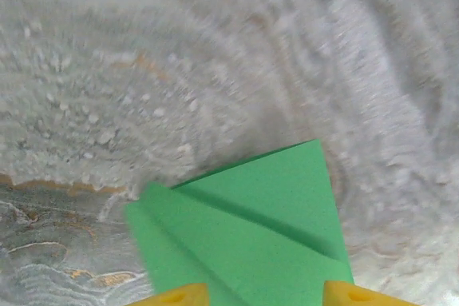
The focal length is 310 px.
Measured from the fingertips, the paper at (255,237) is 5.4 centimeters away.
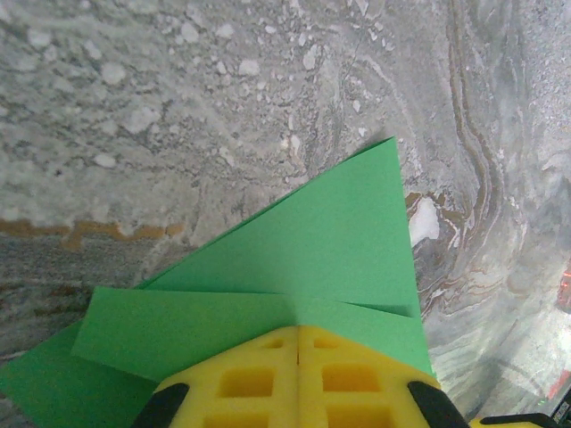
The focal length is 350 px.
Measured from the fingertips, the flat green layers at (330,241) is 3.0 centimeters away.
